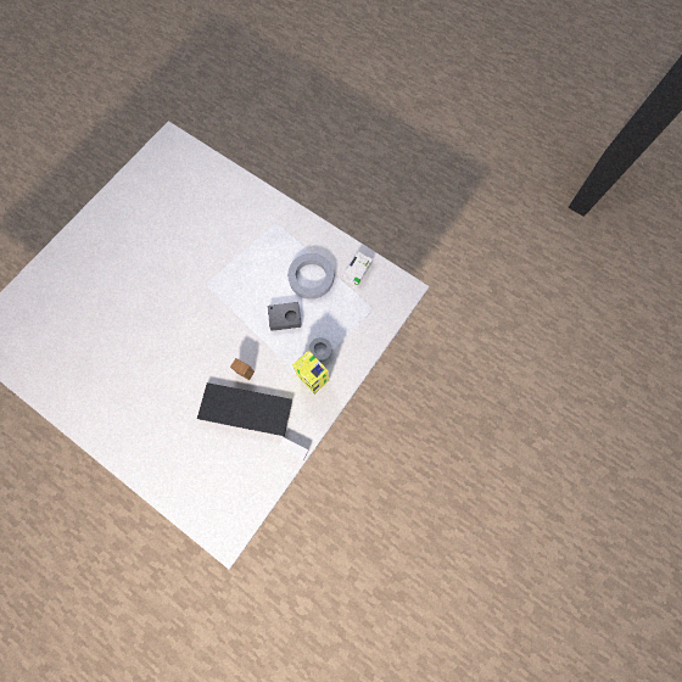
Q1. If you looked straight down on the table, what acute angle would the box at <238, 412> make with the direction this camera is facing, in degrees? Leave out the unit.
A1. 78

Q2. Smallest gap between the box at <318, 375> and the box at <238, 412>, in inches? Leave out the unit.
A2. 1.8

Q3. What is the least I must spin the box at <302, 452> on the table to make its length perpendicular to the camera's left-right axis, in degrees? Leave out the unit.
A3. 63

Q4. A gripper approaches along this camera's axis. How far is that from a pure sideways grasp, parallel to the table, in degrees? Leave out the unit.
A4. 74

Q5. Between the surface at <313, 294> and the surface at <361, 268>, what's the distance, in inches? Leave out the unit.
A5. 5.4

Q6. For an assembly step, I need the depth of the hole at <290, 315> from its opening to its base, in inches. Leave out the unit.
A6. 0.5

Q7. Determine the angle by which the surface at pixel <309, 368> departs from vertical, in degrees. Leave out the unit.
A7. 90

